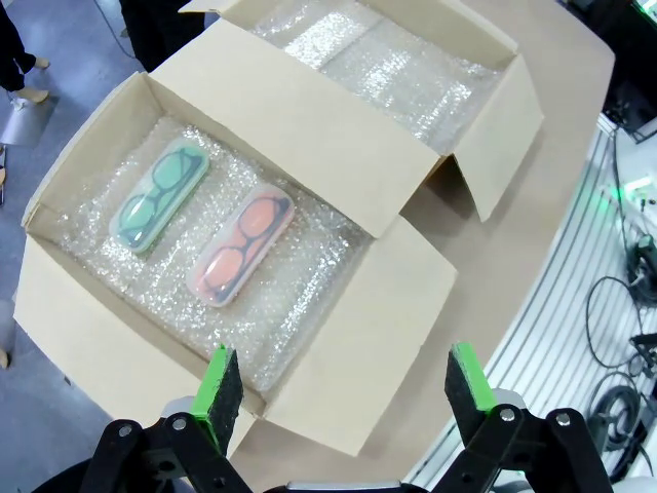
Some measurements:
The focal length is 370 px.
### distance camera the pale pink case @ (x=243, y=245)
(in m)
The camera is 0.456 m from the pale pink case @ (x=243, y=245).

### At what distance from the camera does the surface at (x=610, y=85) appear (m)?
Looks like 1.435 m.

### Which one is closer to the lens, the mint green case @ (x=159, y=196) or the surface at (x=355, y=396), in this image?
The closer one is the surface at (x=355, y=396).

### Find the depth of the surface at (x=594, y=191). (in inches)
Close to 27.7 in.

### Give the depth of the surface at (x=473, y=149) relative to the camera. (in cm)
The depth is 39.4 cm.

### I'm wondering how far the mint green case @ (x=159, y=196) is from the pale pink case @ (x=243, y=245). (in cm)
I get 12.3 cm.

